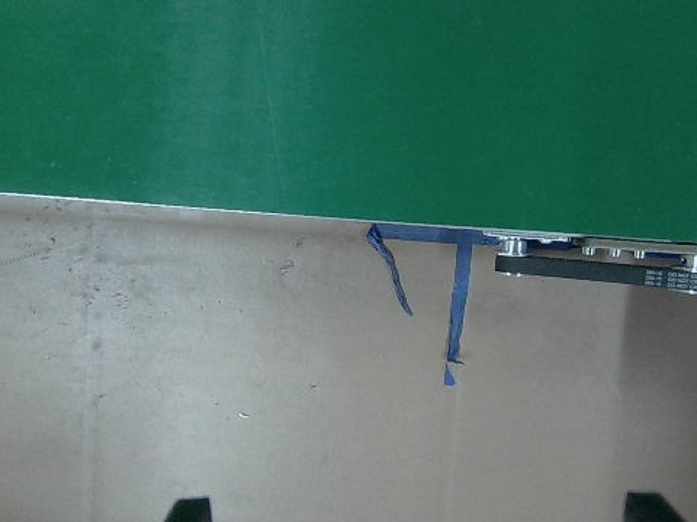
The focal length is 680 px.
I want to know how far the point at (530, 52) is from the camera.
Answer:
Looking through the camera, the point at (530, 52) is about 0.369m away.
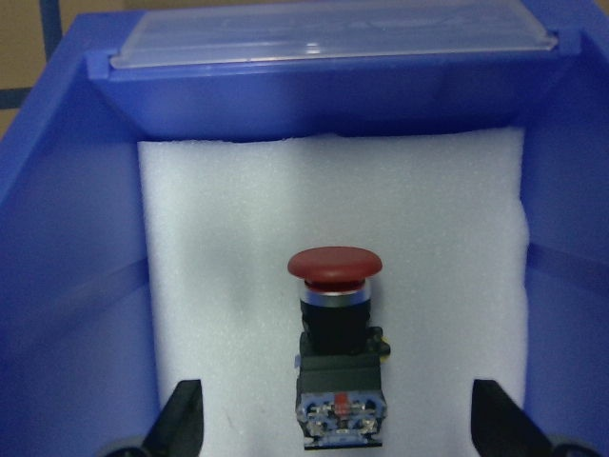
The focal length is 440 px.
I want to know how far the point at (500, 165) is from the camera.
Answer:
Looking through the camera, the point at (500, 165) is about 0.194m away.
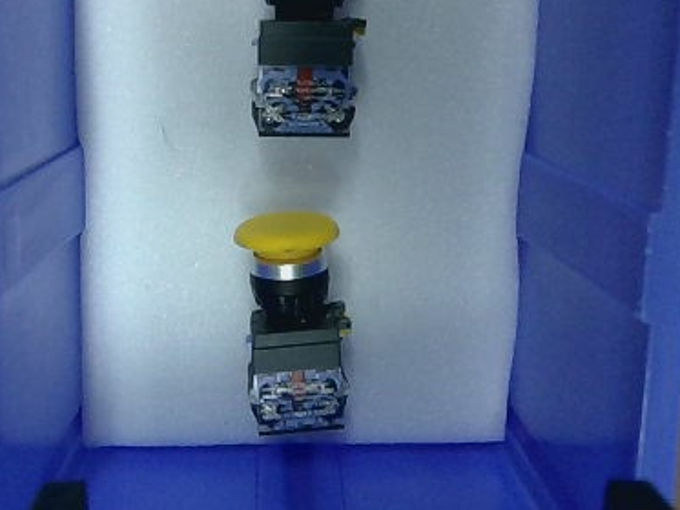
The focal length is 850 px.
I want to know how far the point at (4, 334) is from the camera.
Answer:
Looking through the camera, the point at (4, 334) is about 0.240m away.
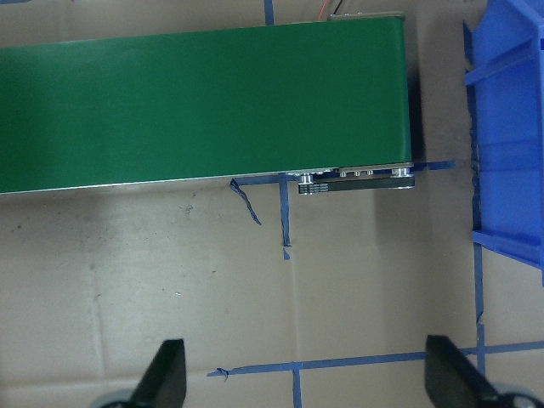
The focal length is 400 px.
I want to know how far the point at (121, 372) is from the camera.
Answer:
Looking through the camera, the point at (121, 372) is about 0.505m away.
